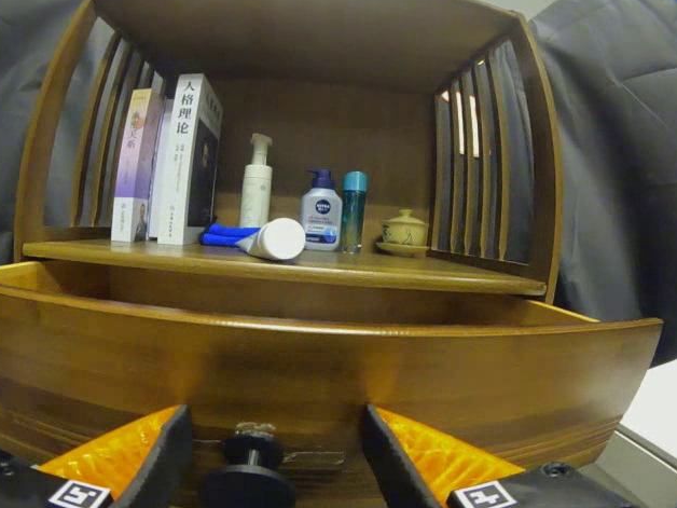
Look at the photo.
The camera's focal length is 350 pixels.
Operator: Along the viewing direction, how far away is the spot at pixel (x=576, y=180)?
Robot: 1074mm
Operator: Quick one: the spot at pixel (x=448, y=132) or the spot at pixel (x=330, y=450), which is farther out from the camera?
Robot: the spot at pixel (x=448, y=132)
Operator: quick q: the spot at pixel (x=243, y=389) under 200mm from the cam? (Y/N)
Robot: Y
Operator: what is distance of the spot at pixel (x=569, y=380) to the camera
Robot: 163mm
